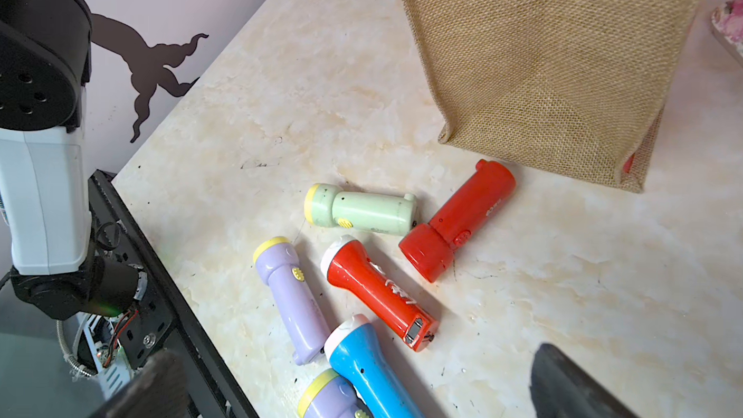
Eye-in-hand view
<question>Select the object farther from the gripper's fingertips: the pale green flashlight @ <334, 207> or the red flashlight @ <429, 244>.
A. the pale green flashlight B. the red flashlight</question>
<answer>A.</answer>
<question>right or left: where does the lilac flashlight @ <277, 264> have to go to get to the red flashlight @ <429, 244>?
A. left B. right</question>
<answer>B.</answer>
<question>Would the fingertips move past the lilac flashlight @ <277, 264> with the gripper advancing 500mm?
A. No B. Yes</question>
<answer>B.</answer>
